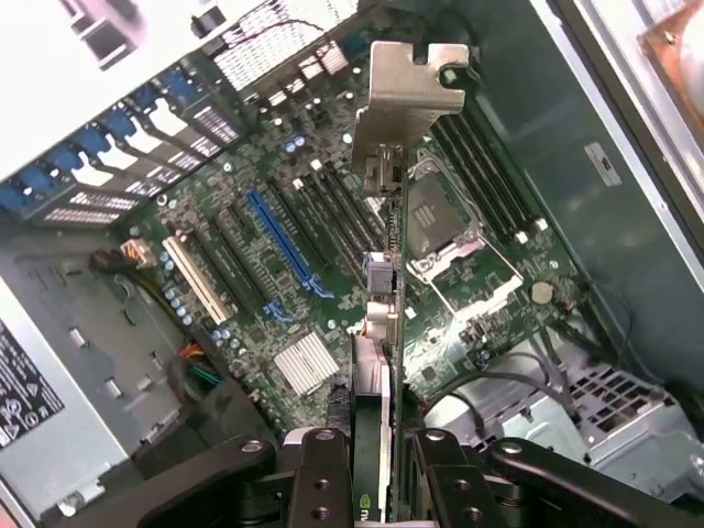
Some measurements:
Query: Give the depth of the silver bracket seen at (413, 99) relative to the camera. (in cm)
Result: The silver bracket seen at (413, 99) sits about 10.7cm away.
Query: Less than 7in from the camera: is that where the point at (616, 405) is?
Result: no
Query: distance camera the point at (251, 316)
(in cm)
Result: Close to 38.3cm.
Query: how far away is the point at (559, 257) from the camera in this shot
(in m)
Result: 0.384m or so.
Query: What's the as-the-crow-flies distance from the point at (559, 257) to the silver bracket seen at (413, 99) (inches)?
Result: It comes to 12.9in.
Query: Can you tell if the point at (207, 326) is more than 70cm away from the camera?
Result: no
